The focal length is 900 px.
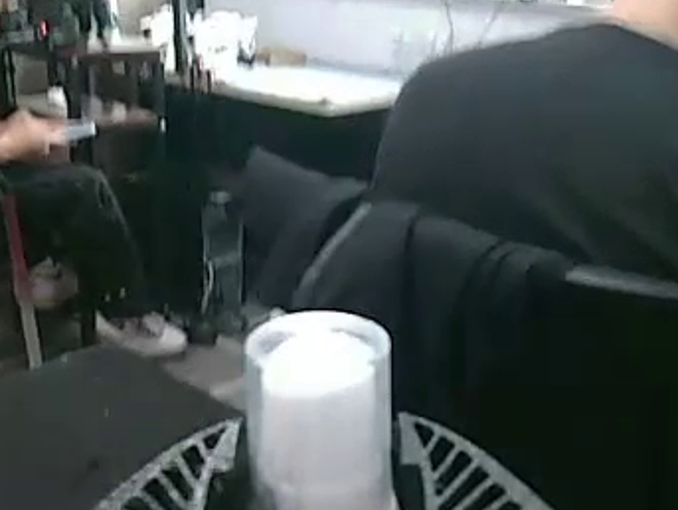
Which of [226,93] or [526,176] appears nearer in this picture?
[526,176]

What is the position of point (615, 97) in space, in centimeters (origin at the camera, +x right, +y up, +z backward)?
(20.8, 11.8, -67.2)

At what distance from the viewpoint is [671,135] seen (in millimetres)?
647

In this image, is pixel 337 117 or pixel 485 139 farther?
pixel 337 117

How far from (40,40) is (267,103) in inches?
20.02

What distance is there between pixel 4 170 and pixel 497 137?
136.7 centimetres

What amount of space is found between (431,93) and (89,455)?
391mm

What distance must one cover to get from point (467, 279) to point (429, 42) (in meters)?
1.68

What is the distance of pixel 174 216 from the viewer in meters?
2.21

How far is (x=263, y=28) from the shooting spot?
8.442ft

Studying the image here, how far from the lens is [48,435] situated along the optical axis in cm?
62.3

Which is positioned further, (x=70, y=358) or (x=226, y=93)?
(x=226, y=93)

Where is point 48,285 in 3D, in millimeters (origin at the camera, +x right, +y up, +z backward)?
(-629, -67, -1973)

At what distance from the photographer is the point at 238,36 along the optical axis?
2261mm

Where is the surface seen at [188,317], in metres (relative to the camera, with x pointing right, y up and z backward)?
(-0.368, -0.153, -2.211)

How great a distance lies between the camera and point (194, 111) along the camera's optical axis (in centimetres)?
212.9

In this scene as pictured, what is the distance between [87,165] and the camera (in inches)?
77.16

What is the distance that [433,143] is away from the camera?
0.72 m

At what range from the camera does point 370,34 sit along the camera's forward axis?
2.32m

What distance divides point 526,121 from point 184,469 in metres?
0.61

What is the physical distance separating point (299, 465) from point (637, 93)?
24.37 inches
